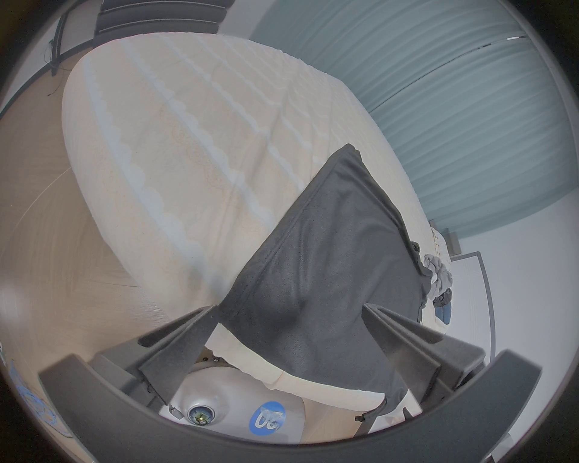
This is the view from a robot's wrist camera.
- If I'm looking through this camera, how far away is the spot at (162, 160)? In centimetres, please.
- 10.6 centimetres
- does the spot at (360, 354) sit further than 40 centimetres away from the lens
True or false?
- false
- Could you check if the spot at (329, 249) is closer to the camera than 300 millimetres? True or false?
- true
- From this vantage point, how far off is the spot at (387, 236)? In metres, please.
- 0.326 metres
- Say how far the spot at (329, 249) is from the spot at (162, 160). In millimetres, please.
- 196 millimetres
